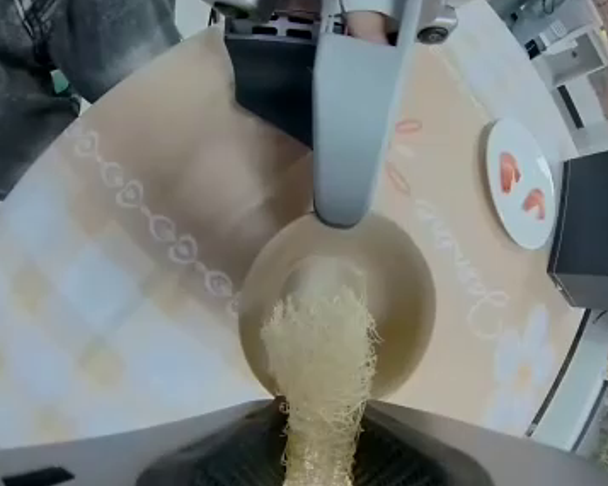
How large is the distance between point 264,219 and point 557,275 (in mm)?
373

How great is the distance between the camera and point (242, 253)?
0.172 metres

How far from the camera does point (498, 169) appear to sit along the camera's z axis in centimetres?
23.6

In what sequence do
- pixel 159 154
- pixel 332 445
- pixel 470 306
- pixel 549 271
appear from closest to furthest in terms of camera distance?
pixel 332 445 < pixel 159 154 < pixel 470 306 < pixel 549 271

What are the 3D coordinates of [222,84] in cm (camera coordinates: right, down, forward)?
(-6.1, -11.9, 17.6)

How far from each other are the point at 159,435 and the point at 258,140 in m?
0.178

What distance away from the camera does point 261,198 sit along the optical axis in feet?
0.584

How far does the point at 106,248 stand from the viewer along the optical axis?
149mm

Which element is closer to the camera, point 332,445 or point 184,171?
point 332,445

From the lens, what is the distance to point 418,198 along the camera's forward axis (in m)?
0.211

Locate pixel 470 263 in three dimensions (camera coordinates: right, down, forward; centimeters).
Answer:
(16.4, 1.7, 22.4)

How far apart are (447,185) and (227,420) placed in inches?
9.73

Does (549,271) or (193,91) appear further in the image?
(549,271)

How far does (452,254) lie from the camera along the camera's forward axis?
218 mm

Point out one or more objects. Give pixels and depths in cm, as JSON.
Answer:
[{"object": "bowl", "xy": [409, 307], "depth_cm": 15.1}, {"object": "pale yellow fibre scrubber", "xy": [321, 376], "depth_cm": 7.8}]

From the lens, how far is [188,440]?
0.060 metres

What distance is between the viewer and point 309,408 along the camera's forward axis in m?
0.076

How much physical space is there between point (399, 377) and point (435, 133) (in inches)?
8.55
